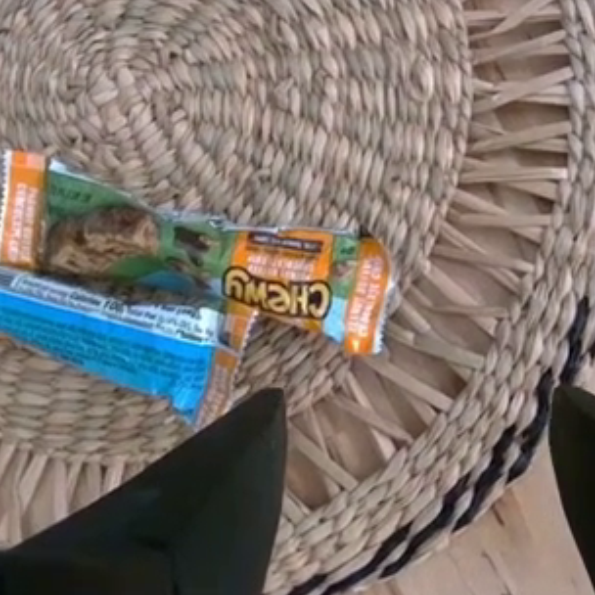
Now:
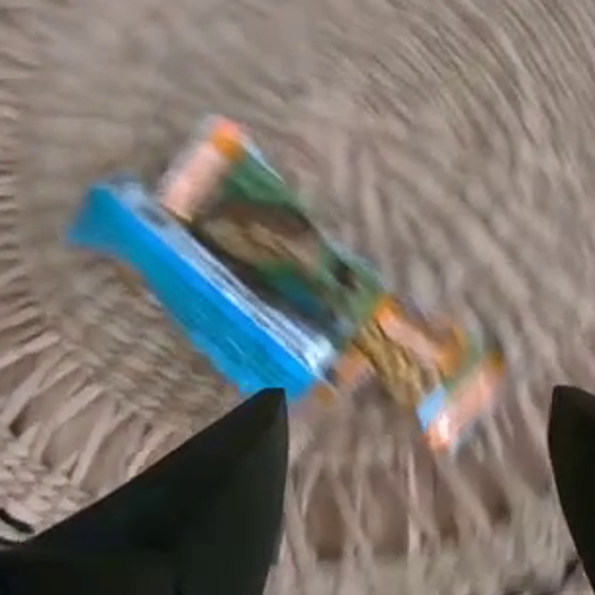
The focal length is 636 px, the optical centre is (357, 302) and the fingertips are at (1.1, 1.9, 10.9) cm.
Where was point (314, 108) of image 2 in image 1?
[100, 96]
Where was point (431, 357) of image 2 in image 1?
[307, 273]
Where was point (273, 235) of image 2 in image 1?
[109, 237]
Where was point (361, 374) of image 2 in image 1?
[251, 324]
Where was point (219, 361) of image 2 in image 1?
[118, 378]
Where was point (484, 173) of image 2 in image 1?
[287, 72]
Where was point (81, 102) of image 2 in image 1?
out of view
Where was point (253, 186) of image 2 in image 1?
[72, 201]
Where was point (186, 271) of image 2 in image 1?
[48, 311]
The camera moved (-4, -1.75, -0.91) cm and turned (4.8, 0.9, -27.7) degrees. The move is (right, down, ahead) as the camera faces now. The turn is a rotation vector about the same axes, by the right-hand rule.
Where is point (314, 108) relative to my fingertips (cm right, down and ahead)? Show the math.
Match in image 1: (100, 96)
Lens distortion: small
Without the rotation = (100, 96) rotated by (-4.8, -0.9, 27.7) degrees = (207, 56)
Parallax in x = 207 - 314 = -107 px
Pixels from centre = 207 - 357 = -150 px
Depth = (focal length * move right - pixels from centre * move ahead) / parallax = (636 * (-4) - (-150) * (-0.91)) / (-107) = (-2544 - 136.5) / (-107) = -2680.5 / (-107) = 25.1 cm
Right of the camera = (x - centre x) * depth / focal length = (314 - 357) * 25.1 / 636 = -1.7 cm
Down from the camera = (y - centre y) * depth / focal length = (108 - 302) * 25.1 / 636 = -7.7 cm
From the fingertips = (right, down, depth) - fingertips = (-1.7, -7.7, 25.1) - (1.1, 1.9, 10.9) = (-2.8, -9.6, 14.2) cm
Between the fingers? no
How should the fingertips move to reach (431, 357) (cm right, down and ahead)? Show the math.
Match in image 1: (307, 273)
Lens distortion: small
Without the rotation = (307, 273) rotated by (-4.8, -0.9, 27.7) degrees = (304, 302)
Parallax in x = 304 - 431 = -127 px
Pixels from centre = 304 - 357 = -53 px
Depth = (focal length * move right - pixels from centre * move ahead) / parallax = (636 * (-4) - (-53) * (-0.91)) / (-127) = (-2544 - 48.23) / (-127) = -2592.23 / (-127) = 20.4 cm
Right of the camera = (x - centre x) * depth / focal length = (431 - 357) * 20.4 / 636 = 2.4 cm
Down from the camera = (y - centre y) * depth / focal length = (357 - 302) * 20.4 / 636 = 1.8 cm
From the fingertips = (right, down, depth) - fingertips = (2.4, 1.8, 20.4) - (1.1, 1.9, 10.9) = (1.3, -0.1, 9.5) cm
Between the fingers? no
